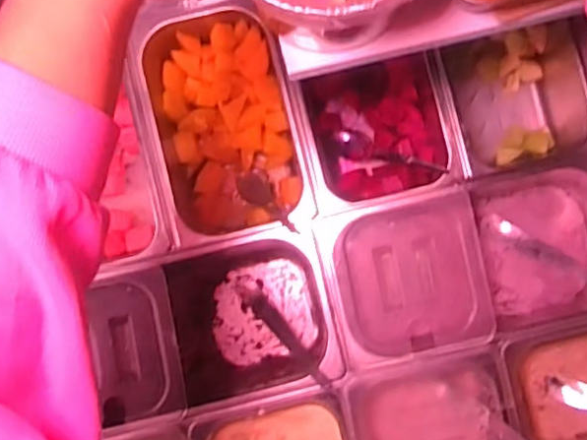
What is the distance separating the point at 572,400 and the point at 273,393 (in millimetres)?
327

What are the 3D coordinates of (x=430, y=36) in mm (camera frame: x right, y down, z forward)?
(116, -155, 493)

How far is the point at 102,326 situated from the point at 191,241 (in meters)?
0.130

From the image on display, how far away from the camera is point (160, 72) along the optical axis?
71.6 cm

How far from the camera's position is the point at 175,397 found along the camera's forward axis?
2.099 feet

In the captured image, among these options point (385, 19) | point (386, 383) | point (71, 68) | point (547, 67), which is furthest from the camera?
point (547, 67)

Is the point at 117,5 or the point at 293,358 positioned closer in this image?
the point at 117,5

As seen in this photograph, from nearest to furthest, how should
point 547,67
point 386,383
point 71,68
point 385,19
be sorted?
point 71,68
point 385,19
point 386,383
point 547,67

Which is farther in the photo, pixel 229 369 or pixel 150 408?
pixel 229 369

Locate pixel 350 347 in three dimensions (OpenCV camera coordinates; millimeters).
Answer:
(62, 138, 634)

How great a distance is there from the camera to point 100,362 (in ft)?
2.153

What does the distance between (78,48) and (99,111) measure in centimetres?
3.1

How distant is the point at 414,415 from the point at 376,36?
417 mm

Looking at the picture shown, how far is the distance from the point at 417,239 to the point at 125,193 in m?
0.370

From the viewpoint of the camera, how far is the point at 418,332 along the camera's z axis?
63.8 cm

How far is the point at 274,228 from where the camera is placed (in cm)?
64.8

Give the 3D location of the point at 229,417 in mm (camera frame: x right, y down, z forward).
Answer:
(-67, 211, 636)

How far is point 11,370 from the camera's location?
0.887 ft

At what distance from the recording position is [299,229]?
0.651 meters

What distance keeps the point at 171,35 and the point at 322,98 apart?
0.630 ft

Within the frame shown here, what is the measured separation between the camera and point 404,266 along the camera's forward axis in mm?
643

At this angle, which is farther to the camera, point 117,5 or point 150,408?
point 150,408

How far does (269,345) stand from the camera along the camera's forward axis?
2.423ft
